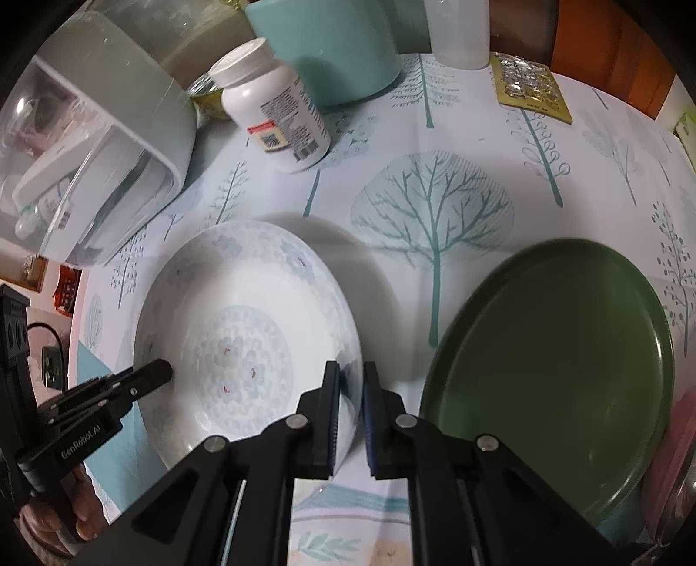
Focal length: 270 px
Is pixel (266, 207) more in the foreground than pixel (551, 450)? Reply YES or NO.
NO.

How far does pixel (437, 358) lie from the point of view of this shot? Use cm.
11.2 cm.

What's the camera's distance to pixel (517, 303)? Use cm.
11.2 cm.

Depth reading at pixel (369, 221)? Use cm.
15.5 cm.

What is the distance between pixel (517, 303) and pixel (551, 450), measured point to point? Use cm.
8.7 cm.

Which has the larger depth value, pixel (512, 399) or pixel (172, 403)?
Pixel (172, 403).

